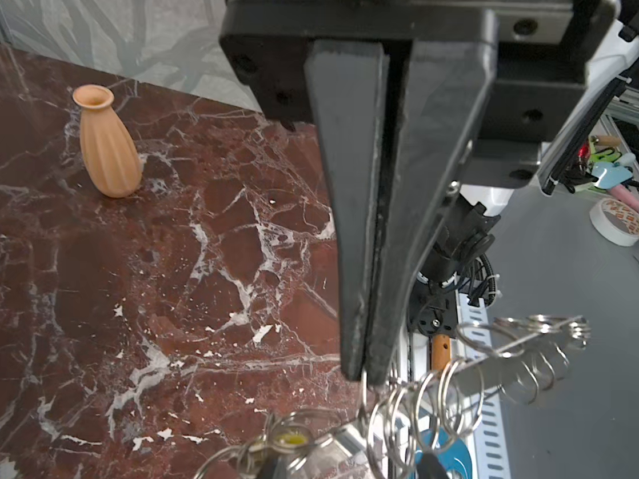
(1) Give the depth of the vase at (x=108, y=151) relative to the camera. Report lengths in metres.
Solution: 0.461m.
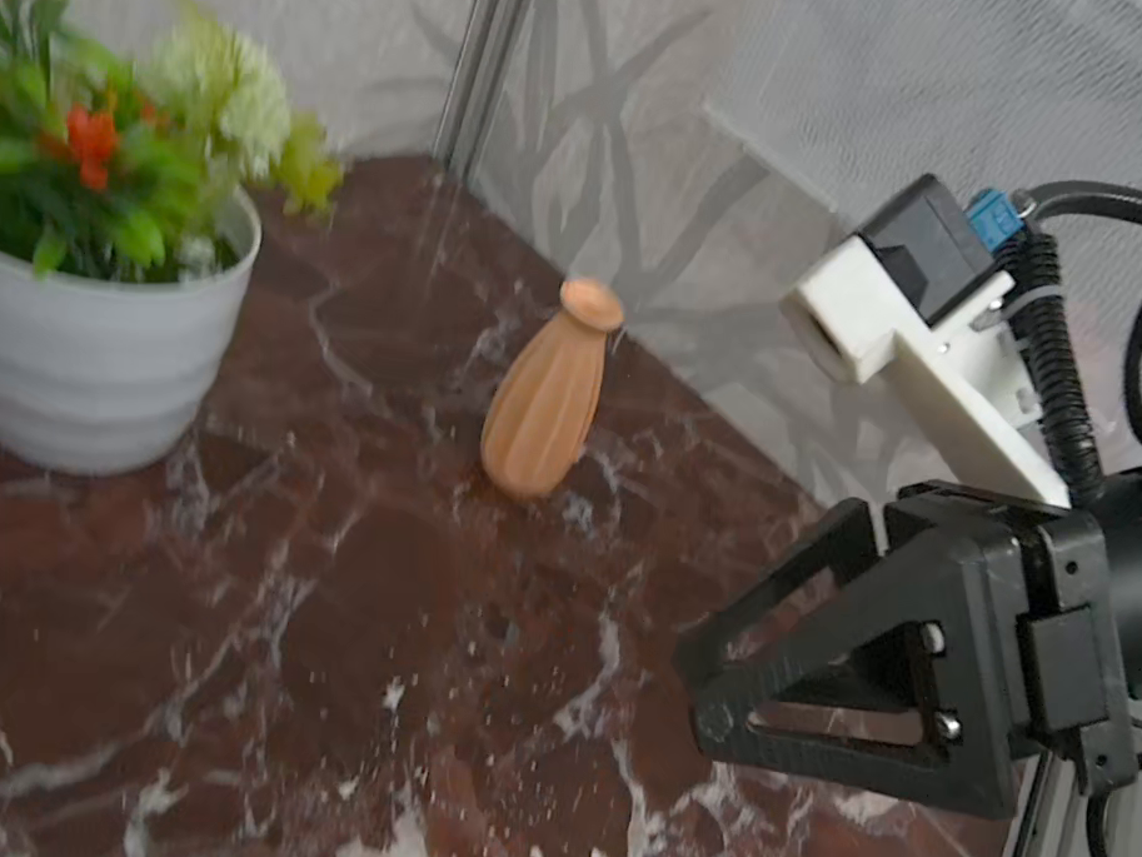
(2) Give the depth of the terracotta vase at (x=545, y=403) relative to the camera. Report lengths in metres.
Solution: 0.491m.
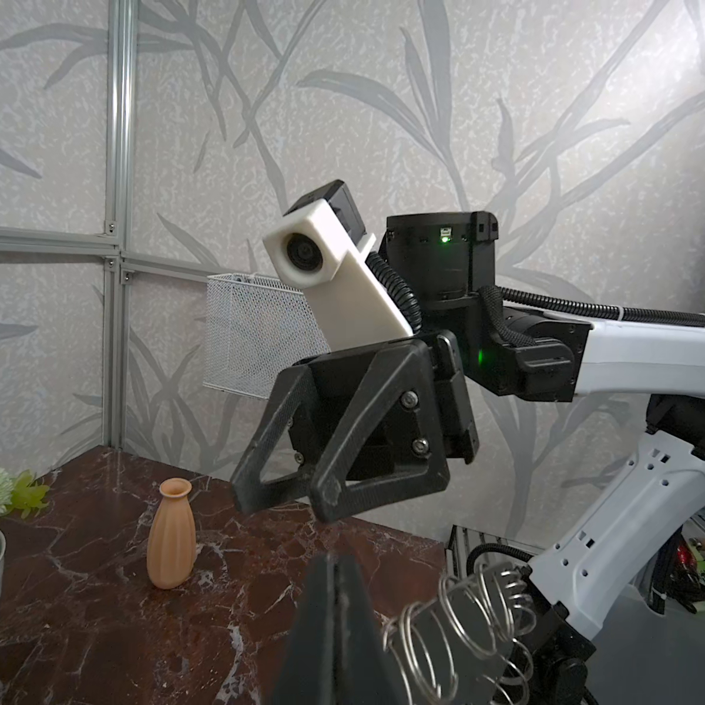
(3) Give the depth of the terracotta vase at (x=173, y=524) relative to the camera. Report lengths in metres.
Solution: 0.501m.
